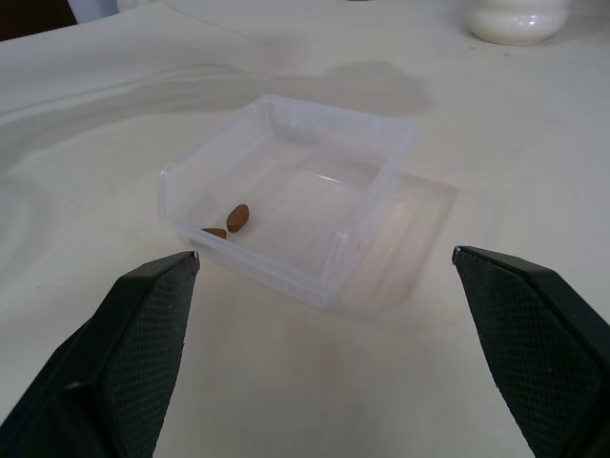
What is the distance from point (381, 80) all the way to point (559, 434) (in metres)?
0.359

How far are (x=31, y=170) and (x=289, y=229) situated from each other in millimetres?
224

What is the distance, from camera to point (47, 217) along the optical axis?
0.250 m

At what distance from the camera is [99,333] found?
0.063 m

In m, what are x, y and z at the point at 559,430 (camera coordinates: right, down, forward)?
(0.044, 0.035, 0.064)

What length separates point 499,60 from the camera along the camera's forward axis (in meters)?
0.391

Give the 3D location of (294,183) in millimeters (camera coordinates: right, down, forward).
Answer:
(-4, -30, 255)

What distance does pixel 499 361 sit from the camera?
0.267 feet

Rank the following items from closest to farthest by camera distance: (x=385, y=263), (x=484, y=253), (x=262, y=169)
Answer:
(x=484, y=253) → (x=385, y=263) → (x=262, y=169)

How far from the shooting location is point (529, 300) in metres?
0.072

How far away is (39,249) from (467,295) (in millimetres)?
239

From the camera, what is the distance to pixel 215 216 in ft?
0.773

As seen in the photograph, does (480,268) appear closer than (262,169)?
Yes

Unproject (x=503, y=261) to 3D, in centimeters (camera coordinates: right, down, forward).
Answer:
(4.5, 0.7, 8.4)

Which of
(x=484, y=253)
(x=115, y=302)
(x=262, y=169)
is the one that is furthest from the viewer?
(x=262, y=169)

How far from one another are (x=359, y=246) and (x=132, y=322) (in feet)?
0.509

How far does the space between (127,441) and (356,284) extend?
5.49 inches

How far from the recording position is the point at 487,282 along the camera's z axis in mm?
88

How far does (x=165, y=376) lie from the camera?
0.077 metres

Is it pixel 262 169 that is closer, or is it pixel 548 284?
pixel 548 284

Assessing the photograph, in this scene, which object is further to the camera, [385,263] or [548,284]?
[385,263]

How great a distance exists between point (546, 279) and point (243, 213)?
0.174 meters

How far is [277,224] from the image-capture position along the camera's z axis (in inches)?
8.97
